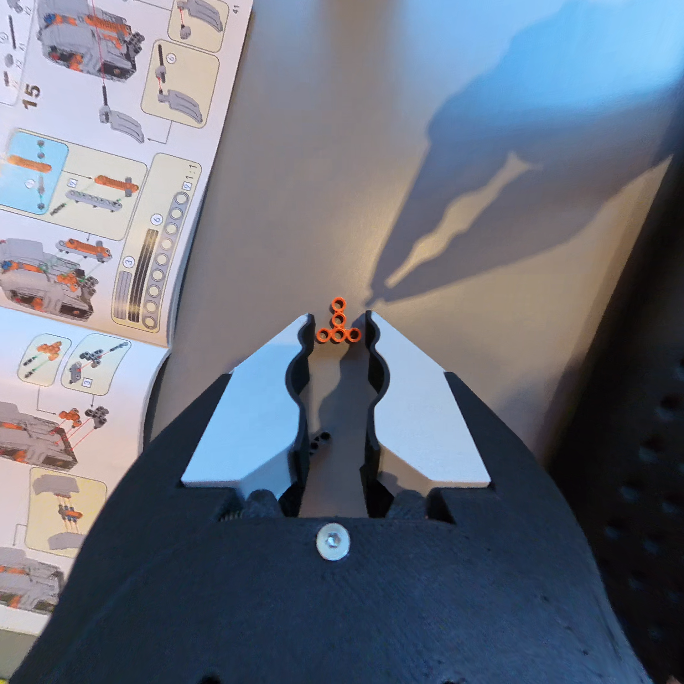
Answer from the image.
### What distance is there between the grey table seen at (x=333, y=148) and the black studded mat seen at (x=636, y=407)? No need to be exact. Don't use digits.
two hundred two millimetres

### What depth would a depth sensor at the camera report for the black studded mat seen at (x=636, y=407)? No need to be exact. Don't use digits.
one hundred forty-two millimetres

### I want to know how far the open instruction booklet seen at (x=92, y=222) is from the camera. No need to be exact. Don't use digits.
one hundred forty-four millimetres

### Depth reading at the grey table seen at (x=333, y=148)? No need to be exact. Don't use digits.
one hundred fifty-one millimetres

### Which is closer: the small orange T-shaped beam seen at (x=337, y=327), the spot at (x=408, y=372)?
the spot at (x=408, y=372)

